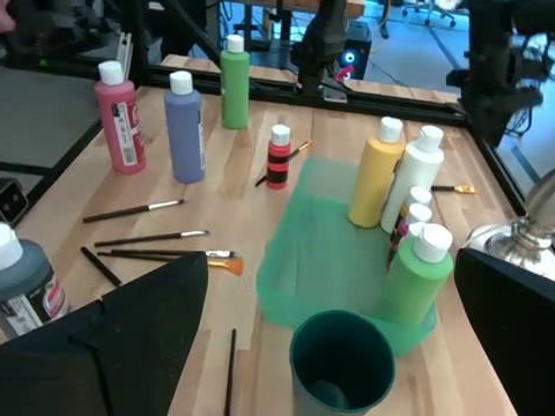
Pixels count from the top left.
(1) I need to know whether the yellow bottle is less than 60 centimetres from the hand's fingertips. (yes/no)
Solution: yes
